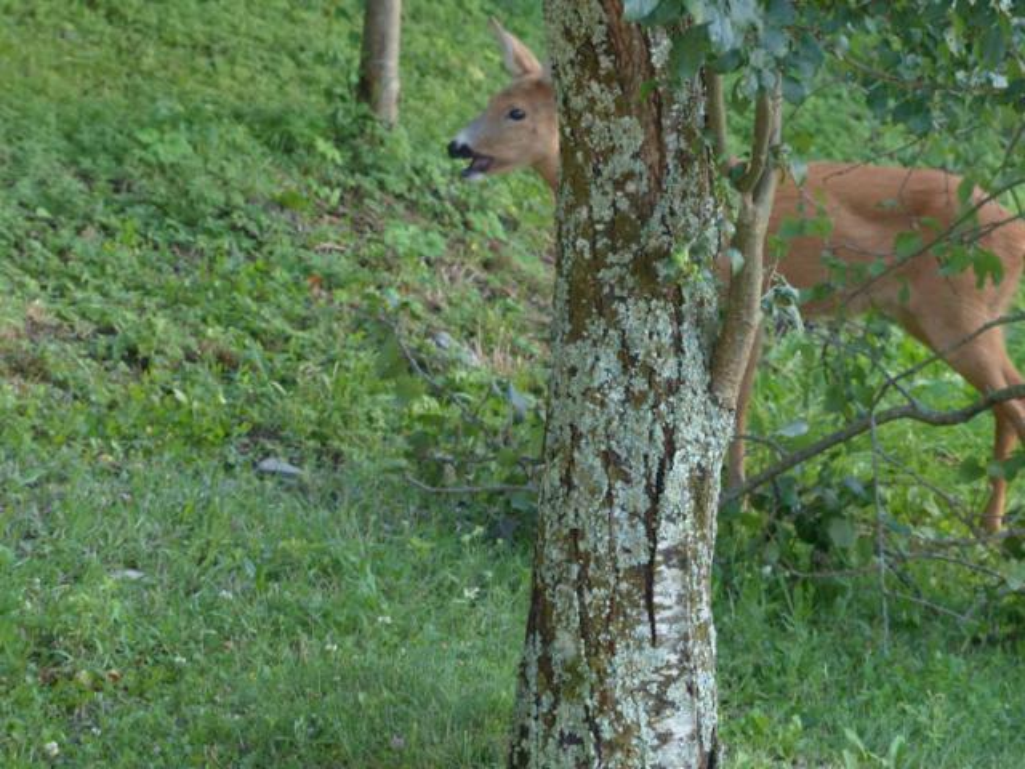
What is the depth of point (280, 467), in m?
13.324
